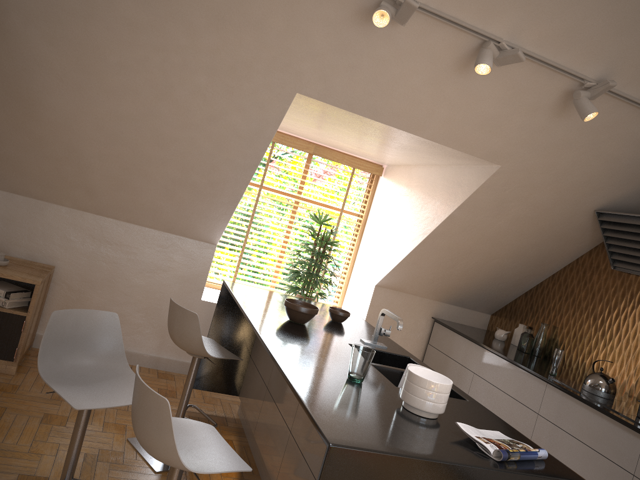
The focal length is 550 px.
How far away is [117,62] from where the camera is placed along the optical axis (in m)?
3.07

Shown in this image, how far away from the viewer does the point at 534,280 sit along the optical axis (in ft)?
15.8

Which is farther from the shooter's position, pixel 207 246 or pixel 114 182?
pixel 207 246

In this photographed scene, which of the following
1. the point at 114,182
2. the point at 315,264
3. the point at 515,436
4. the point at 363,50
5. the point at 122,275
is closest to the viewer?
the point at 515,436

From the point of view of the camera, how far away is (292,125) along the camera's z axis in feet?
15.0

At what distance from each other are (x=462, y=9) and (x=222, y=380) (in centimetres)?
290

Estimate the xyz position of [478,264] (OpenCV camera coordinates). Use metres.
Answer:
(1.32, 0.40, 4.62)

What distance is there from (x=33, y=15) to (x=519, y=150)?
2894mm

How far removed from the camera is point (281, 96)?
323 cm

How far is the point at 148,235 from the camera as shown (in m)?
4.33

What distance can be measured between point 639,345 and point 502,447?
2377 millimetres

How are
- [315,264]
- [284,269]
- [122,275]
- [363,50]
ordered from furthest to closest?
[284,269] → [315,264] → [122,275] → [363,50]

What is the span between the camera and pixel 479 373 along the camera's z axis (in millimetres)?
4313

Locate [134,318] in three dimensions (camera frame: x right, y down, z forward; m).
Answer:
(-1.46, 0.80, 4.35)

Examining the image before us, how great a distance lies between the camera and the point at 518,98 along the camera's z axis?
126 inches

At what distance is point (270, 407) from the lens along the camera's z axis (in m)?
3.30

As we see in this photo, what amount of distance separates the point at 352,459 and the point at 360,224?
12.6 feet

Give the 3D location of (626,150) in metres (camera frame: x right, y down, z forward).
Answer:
(1.94, -0.42, 3.51)

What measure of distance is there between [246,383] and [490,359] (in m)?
1.85

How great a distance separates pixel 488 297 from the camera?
16.6 feet

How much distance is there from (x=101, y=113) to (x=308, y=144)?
2182mm

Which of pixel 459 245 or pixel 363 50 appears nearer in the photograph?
pixel 363 50

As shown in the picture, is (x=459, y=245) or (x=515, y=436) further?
(x=459, y=245)
